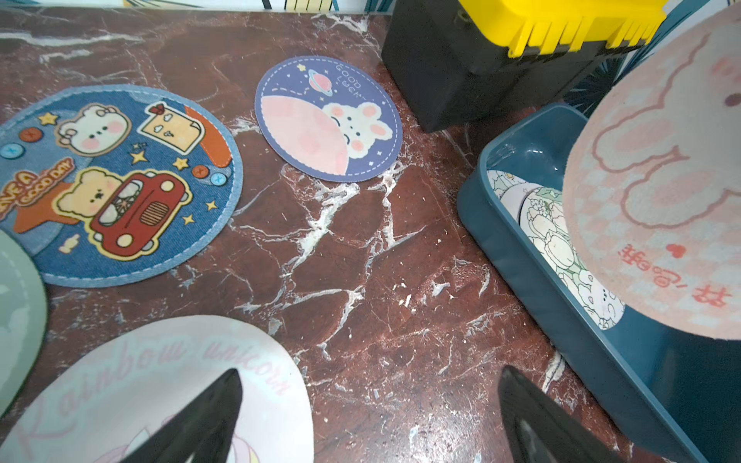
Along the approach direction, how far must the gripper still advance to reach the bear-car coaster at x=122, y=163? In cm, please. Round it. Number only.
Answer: 16
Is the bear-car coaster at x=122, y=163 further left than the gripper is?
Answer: yes
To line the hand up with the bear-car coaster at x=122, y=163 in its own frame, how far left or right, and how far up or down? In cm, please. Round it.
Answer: 21 to the left and 4 up
